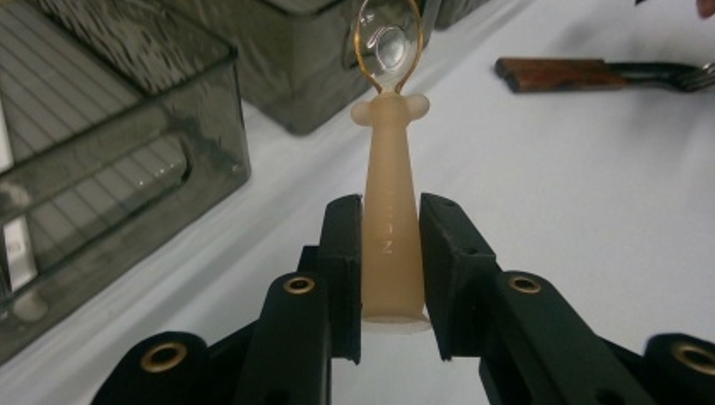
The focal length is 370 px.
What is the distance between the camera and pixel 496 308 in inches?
2.55

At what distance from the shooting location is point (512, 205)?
0.718 ft

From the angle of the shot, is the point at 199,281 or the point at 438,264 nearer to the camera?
the point at 438,264

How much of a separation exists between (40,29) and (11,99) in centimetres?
7.0

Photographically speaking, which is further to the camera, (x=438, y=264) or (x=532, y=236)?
(x=532, y=236)

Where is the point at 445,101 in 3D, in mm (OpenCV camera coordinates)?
(63, -72, 264)

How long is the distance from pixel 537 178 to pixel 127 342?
0.236m

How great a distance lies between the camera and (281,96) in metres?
0.207

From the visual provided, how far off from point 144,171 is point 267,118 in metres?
0.077

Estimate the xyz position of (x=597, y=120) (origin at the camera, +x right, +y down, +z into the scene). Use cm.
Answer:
(17.9, -6.1, 27.5)

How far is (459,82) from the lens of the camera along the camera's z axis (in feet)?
0.911

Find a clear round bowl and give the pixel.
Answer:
(390, 46)

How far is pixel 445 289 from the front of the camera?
0.243 feet

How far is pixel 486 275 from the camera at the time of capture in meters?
0.071

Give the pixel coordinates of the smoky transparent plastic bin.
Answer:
[122, 158]

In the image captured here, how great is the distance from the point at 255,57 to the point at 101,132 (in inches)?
4.07

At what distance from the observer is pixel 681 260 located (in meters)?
0.213

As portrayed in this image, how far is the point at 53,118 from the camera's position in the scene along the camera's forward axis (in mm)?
208

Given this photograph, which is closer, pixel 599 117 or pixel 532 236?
pixel 532 236
